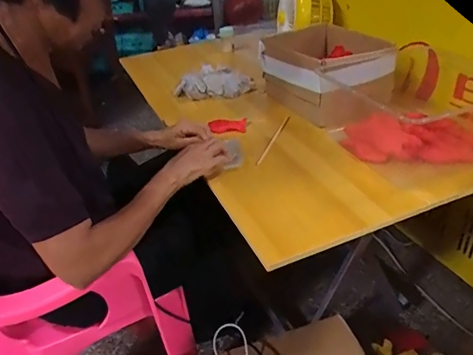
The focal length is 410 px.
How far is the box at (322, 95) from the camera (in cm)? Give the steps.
Edges: (260, 61), (396, 61)
True span ≈ 34.1 cm
Span in the image = 396 - 260 = 136 px
Depth = focal length * true span / span in the image = 410 * 34.1 / 136 = 102.8 cm
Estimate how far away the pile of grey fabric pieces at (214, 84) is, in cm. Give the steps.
Edges: (174, 89), (255, 83)
True span ≈ 23.6 cm
Span in the image = sqrt((255 - 174)^2 + (89 - 83)^2) = 81 px
Depth = focal length * true span / span in the image = 410 * 23.6 / 81 = 119.5 cm
